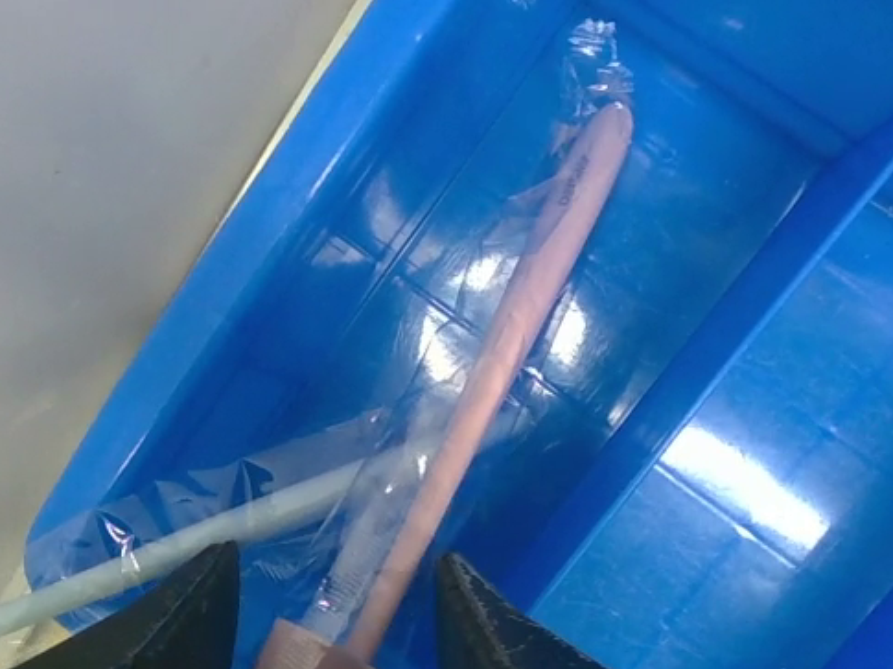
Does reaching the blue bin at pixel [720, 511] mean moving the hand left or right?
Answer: Right
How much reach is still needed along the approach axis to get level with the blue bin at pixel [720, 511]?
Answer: About 3.6 cm
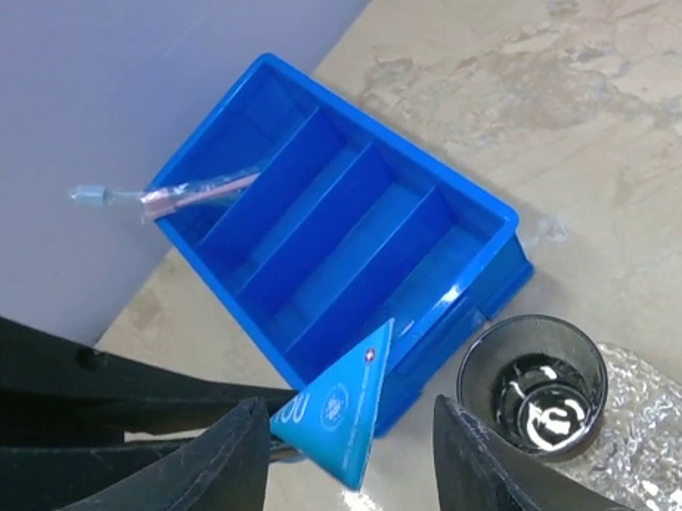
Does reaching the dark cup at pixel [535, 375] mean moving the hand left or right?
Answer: Right
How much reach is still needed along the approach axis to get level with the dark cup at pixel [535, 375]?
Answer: About 14.7 cm
